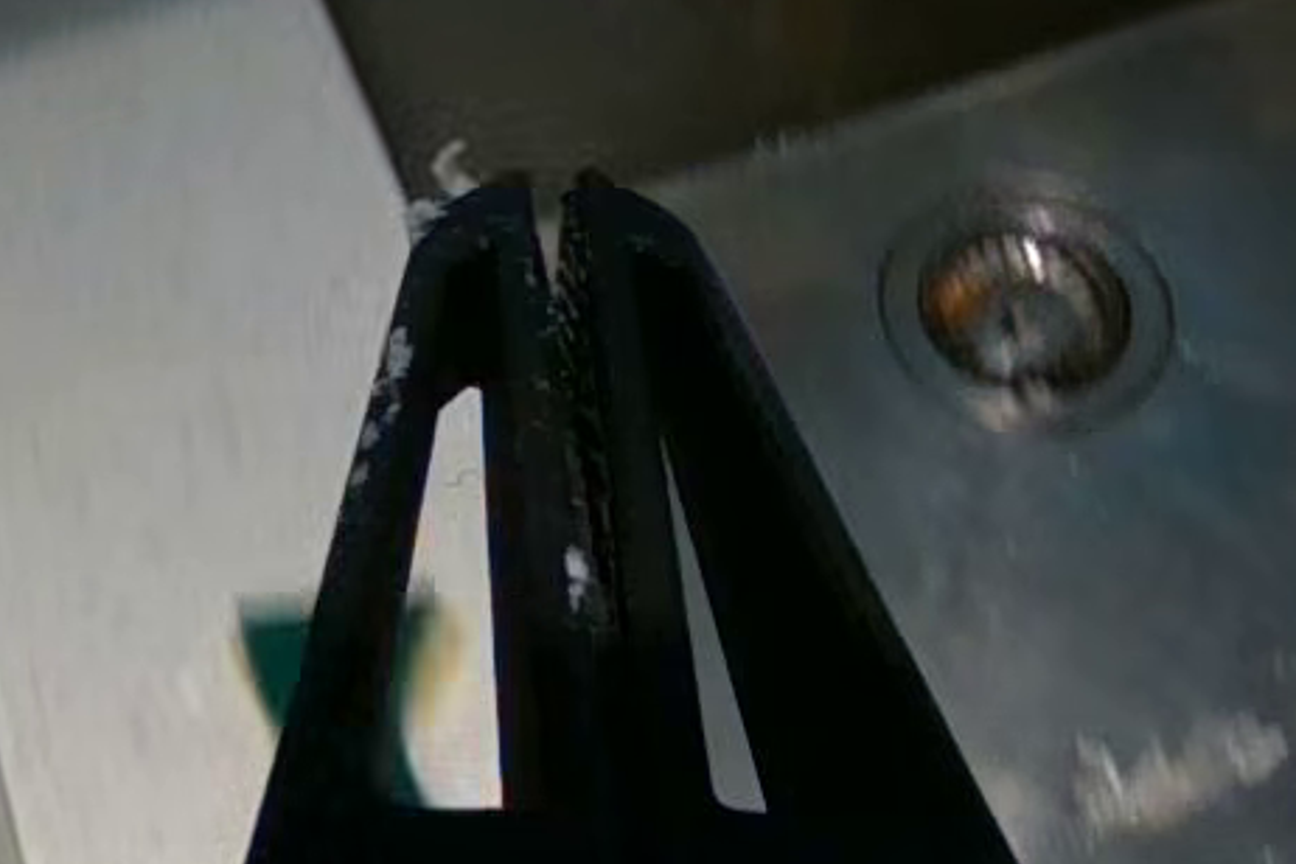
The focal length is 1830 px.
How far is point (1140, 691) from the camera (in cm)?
64.4
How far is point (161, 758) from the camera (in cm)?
46.4
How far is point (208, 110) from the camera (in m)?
0.568
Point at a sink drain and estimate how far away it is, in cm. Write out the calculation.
Position in the image: (1019, 295)
Opposite edges: (911, 368), (1142, 252)
Size in pixels = √((1142 - 911)² + (368 - 252)²) = 258 px
Actual size ≈ 10.6 cm
Distance from the camera = focal length × actual size / size in pixels = 1830 × 10.6 / 258 = 75.2 cm
